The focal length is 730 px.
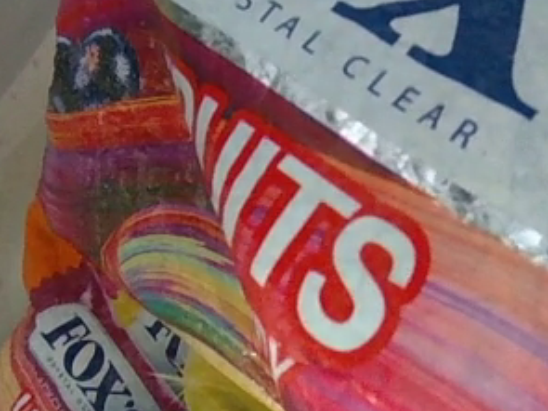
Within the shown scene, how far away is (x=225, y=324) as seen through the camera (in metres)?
0.087

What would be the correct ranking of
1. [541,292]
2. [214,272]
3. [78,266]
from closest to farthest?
[541,292], [214,272], [78,266]

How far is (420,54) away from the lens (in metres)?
0.063

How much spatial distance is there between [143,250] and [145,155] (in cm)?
1.2

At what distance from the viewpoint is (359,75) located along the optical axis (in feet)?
0.210

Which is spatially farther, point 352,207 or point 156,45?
point 156,45

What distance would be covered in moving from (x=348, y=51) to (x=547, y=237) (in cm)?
2.5

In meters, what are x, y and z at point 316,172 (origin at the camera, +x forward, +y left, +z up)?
(0.064, -0.004, 0.003)

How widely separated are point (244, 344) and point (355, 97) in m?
0.035

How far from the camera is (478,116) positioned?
0.193 feet

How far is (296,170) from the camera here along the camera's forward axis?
65 mm

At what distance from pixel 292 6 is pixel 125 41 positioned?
0.034m

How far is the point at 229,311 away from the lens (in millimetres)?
86

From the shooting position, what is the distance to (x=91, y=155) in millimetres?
104

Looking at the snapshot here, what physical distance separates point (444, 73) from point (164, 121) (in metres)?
0.042

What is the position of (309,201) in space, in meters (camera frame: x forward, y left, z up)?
(0.064, -0.003, 0.000)

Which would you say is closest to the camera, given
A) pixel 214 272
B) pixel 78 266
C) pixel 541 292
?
pixel 541 292

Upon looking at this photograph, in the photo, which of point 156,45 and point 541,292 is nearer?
point 541,292

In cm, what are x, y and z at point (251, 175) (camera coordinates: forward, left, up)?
(6.9, 0.2, 0.3)

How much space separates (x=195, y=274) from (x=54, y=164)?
0.034 meters

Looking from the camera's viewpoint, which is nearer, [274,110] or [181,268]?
[274,110]

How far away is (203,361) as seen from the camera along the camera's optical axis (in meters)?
0.104

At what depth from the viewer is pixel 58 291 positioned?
11.9 centimetres
